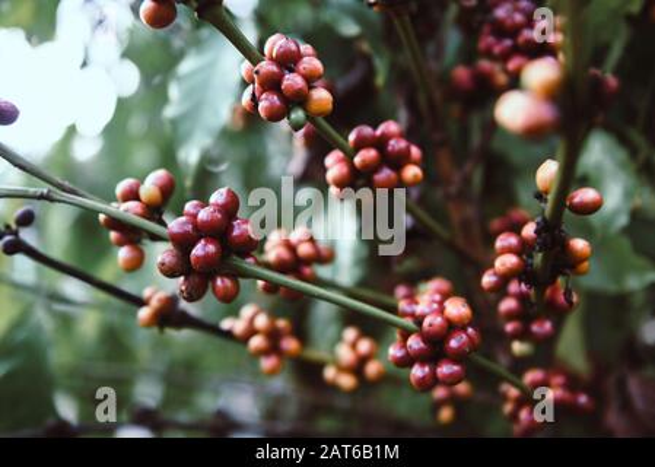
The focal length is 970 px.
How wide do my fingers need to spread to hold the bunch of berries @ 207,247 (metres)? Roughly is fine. 0.04 m
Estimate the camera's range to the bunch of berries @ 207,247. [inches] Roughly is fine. 14 in
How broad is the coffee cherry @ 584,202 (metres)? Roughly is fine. 0.01 m
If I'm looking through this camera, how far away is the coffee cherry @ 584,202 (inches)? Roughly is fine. 15 in
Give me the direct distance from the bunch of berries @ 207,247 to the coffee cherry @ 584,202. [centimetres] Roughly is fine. 15 cm
